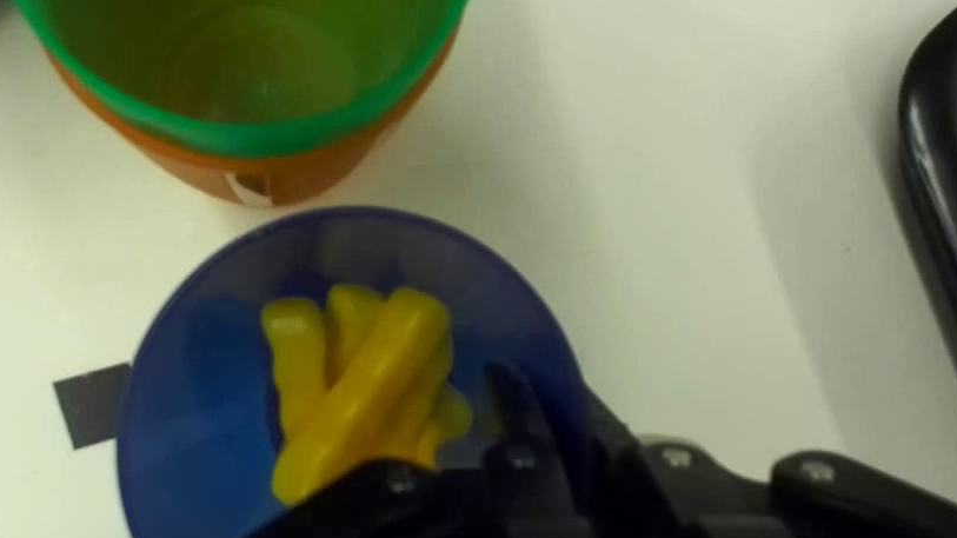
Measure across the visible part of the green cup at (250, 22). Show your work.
Physical size ≈ 6.6 cm
Edge pixels: (31, 22), (457, 22)
Size in the image = 457 − 31 = 426 px
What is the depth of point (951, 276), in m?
0.210
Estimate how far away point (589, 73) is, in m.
0.233
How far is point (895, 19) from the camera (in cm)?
24.2
